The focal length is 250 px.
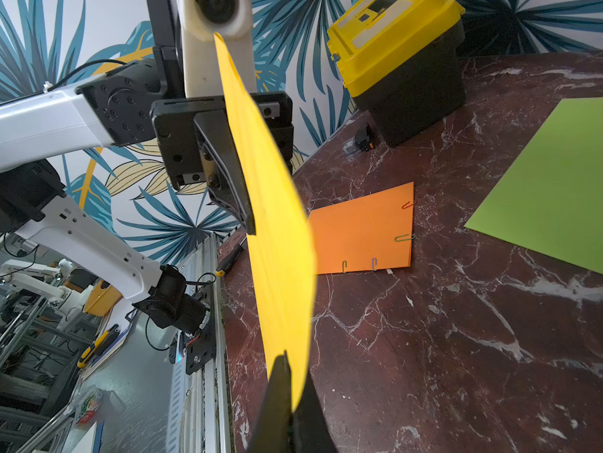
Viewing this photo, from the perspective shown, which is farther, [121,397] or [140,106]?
[121,397]

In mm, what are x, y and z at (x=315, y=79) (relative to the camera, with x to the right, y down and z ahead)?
(36, -380, 705)

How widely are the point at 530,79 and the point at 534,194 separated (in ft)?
0.718

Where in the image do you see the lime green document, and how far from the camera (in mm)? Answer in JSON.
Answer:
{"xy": [578, 184], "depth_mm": 288}

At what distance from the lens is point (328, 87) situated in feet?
2.383

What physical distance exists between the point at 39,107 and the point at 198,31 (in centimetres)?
21.9

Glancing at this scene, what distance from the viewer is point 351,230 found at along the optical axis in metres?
0.450

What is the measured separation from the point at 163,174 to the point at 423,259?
65.9 cm

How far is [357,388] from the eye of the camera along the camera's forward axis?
30.0 centimetres

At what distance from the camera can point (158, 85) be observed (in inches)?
9.07

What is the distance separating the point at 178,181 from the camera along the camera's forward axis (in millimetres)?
194

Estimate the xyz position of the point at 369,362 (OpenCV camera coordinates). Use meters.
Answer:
(0.080, 0.150, 0.309)

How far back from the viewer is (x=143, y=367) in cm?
58.1

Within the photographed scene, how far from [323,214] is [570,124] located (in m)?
0.358

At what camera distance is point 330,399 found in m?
0.311

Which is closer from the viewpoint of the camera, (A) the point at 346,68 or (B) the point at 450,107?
(A) the point at 346,68

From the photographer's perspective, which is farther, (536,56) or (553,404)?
(536,56)

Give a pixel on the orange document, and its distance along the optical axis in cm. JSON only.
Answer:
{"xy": [361, 235], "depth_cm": 42.7}

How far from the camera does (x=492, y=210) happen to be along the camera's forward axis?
326 mm
